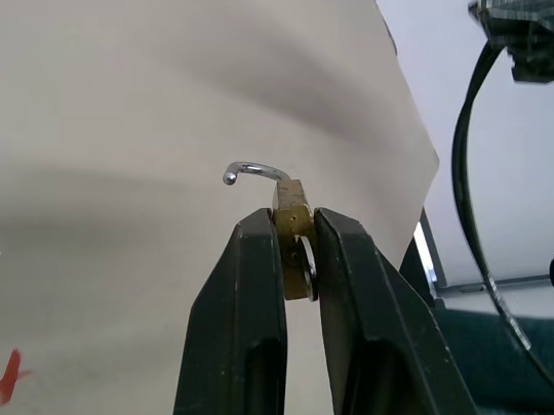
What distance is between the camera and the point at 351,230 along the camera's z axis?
0.09 metres

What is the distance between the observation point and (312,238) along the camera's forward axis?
0.10 m

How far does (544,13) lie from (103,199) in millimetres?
179

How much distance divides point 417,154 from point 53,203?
1.585ft

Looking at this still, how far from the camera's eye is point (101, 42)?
18.0 centimetres

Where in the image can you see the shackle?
[253, 170]

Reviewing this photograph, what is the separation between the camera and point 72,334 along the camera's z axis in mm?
137

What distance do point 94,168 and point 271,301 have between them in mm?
125

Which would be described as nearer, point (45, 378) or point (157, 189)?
point (45, 378)

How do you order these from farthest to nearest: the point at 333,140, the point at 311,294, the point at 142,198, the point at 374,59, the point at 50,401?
1. the point at 374,59
2. the point at 333,140
3. the point at 142,198
4. the point at 50,401
5. the point at 311,294

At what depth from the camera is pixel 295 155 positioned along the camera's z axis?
11.69 inches

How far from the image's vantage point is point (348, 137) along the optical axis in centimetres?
37.9

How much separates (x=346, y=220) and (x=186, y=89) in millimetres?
160

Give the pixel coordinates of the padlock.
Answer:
(291, 224)

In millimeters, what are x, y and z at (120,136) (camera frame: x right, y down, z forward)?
(-70, -32, 175)

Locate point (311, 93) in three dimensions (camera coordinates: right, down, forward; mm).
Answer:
(29, -97, 343)

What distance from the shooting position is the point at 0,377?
0.12m

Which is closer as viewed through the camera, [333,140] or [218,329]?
[218,329]

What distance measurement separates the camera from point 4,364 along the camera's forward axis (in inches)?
4.73
